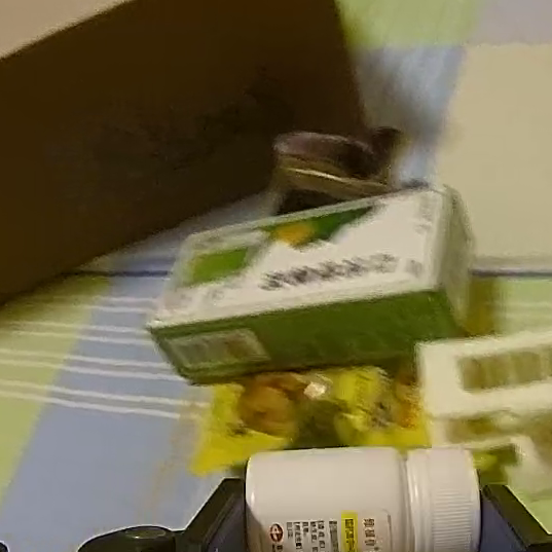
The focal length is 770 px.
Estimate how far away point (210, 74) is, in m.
0.317
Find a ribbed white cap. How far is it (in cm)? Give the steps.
Pixel: (443, 488)
Edges: (409, 507), (479, 502)
Size in pixels = √((479 - 409)² + (507 - 502)²) = 70 px
Real size ≈ 1.3 cm
Depth = focal length × real size / size in pixels = 770 × 1.3 / 70 = 14.3 cm
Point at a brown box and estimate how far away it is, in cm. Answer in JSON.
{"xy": [95, 76], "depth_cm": 29.6}
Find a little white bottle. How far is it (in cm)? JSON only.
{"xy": [323, 512], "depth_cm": 13.2}
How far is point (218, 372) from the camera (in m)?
0.289
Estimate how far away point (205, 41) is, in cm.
30.4
